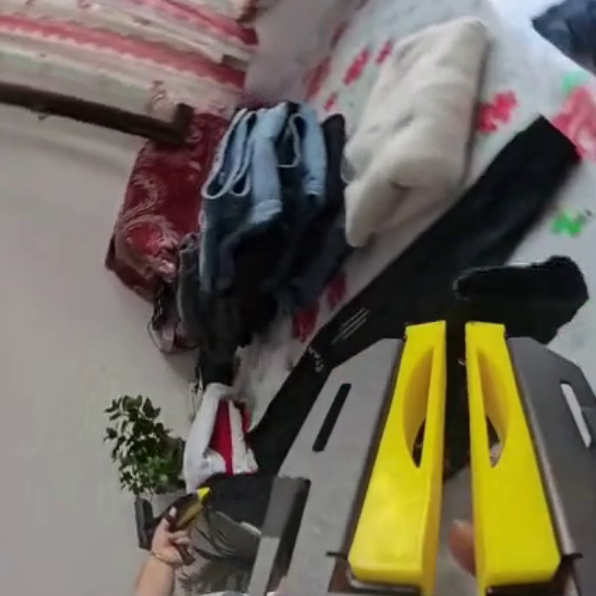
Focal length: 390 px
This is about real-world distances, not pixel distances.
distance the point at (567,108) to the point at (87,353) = 210.7 cm
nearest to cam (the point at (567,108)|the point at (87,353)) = the point at (567,108)
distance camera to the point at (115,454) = 158.2 cm
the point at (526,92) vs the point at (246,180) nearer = the point at (526,92)
